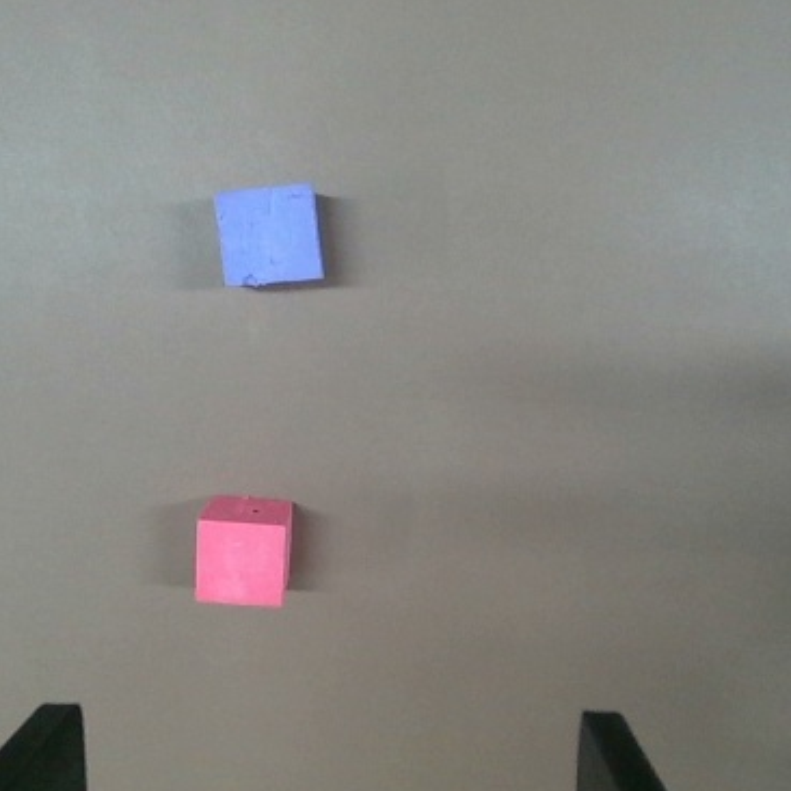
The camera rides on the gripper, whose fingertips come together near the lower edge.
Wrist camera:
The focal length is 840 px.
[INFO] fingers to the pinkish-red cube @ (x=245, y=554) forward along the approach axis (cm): 40
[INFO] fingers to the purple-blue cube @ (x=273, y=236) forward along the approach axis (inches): 15
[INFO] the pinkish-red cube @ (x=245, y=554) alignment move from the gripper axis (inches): left 3, down 2
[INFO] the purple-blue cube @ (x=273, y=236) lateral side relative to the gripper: left
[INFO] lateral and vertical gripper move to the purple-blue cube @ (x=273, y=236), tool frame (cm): left 6, up 16
